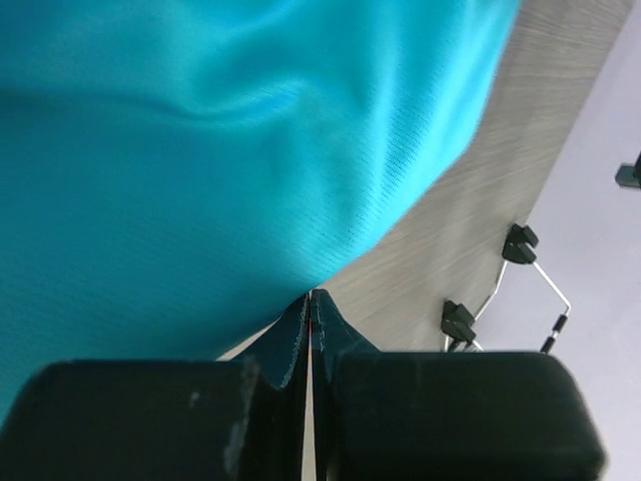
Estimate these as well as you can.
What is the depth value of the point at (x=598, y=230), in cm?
59.3cm

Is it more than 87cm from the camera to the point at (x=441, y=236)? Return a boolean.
false

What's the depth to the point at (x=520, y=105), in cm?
33.4cm

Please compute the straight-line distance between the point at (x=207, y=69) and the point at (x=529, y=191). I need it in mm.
477mm

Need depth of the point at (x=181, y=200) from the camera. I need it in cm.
12.5cm

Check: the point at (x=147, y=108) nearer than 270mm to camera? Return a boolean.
true

